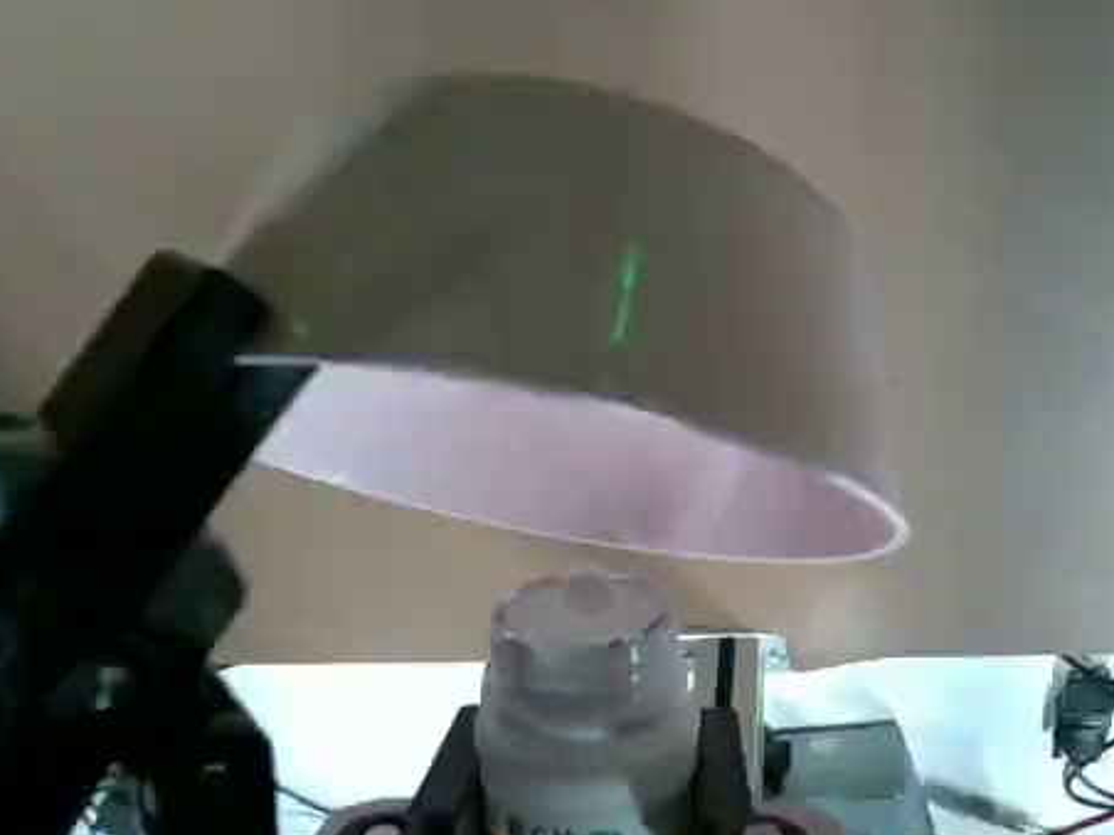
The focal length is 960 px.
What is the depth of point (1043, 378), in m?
0.448
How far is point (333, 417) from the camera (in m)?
0.175
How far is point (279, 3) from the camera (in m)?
0.368
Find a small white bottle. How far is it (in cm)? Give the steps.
Pixel: (585, 713)
Edge pixels: (486, 789), (688, 789)
Apparent size = 688 - 486 = 202 px
Actual size ~ 2.7 cm
Distance from the camera = focal length * actual size / apparent size = 960 * 2.7 / 202 = 12.8 cm
